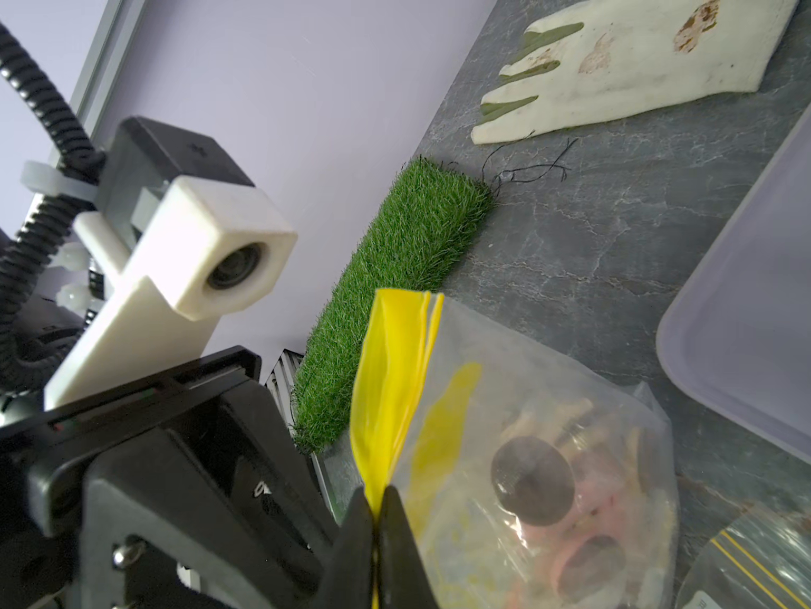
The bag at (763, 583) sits 19.7 cm from the gripper's fingertips.
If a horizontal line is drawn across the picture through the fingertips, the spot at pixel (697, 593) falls below it.
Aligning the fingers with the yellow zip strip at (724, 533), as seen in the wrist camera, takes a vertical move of 8.0 cm down.
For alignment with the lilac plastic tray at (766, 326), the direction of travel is right.
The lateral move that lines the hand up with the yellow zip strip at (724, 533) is 17.1 cm right.
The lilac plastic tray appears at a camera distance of 18.1 cm.
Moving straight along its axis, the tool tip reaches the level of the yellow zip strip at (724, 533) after 4.7 cm.
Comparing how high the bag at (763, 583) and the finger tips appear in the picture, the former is lower.
